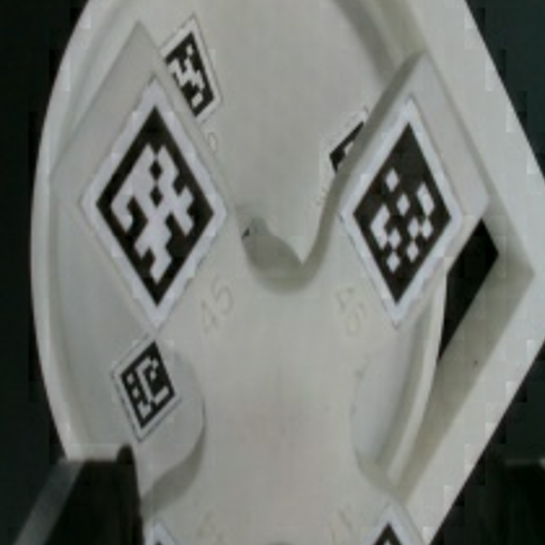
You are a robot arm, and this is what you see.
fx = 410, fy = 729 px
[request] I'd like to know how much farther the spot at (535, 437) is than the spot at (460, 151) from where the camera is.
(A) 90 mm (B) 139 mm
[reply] B
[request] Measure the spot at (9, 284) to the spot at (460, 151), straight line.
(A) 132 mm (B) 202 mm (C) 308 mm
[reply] B
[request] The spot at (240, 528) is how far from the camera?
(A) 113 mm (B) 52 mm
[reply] A
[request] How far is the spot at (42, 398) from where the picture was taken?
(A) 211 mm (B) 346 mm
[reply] A
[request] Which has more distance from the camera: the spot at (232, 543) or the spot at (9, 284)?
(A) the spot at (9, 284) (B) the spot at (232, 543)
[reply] A
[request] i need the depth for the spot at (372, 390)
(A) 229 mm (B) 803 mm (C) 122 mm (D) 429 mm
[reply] A
